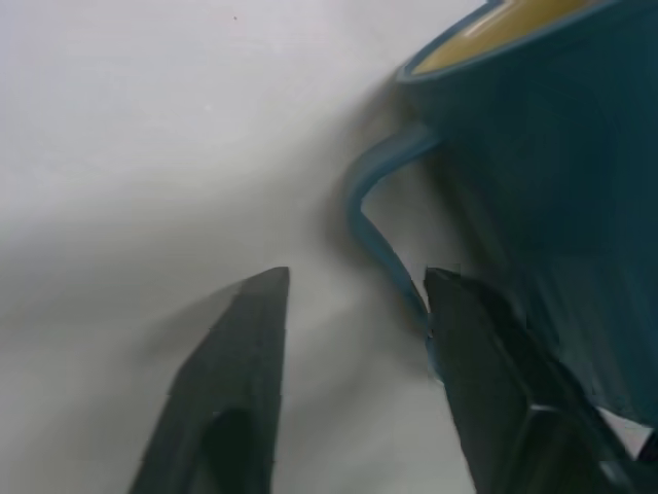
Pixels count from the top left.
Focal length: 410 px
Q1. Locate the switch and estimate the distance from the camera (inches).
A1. Switch not found

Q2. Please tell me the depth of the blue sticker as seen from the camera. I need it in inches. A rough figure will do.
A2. Not in this picture

Q3. How far is pixel (173, 49) from where the picture was taken? I need it in inches. A rough figure will do.
A3. Approx. 3 in

Q4. Is a handle in the frame?
A4. Yes

